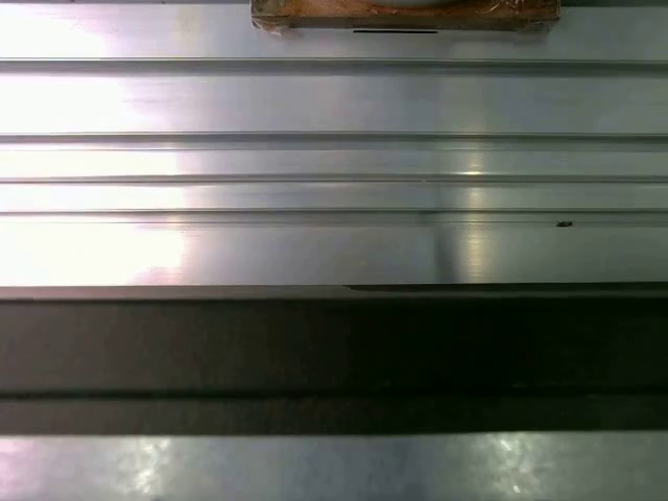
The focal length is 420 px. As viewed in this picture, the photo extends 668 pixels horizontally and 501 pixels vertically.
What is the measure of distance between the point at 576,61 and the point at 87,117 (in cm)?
25.9

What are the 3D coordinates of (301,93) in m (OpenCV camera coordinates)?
(-0.016, -0.084, 0.216)

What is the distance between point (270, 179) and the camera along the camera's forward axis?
220 mm

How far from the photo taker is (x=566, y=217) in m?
0.23

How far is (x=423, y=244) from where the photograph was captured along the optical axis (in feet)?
0.74

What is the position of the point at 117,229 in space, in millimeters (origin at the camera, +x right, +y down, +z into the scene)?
(-115, -14, 221)

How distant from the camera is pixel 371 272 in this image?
0.23 metres

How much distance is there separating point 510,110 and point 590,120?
0.04 meters

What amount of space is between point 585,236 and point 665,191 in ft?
0.17

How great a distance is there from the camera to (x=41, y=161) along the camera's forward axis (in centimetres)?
21.4

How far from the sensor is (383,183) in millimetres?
221

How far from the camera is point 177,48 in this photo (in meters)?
0.22

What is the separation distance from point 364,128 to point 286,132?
4.1 cm

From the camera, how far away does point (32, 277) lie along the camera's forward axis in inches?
8.70

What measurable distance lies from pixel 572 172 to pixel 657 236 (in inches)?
2.42

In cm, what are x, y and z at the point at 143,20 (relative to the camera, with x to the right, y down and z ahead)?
(-10.0, -12.4, 21.7)

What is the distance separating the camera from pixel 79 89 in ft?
0.70

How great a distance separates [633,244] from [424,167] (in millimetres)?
125
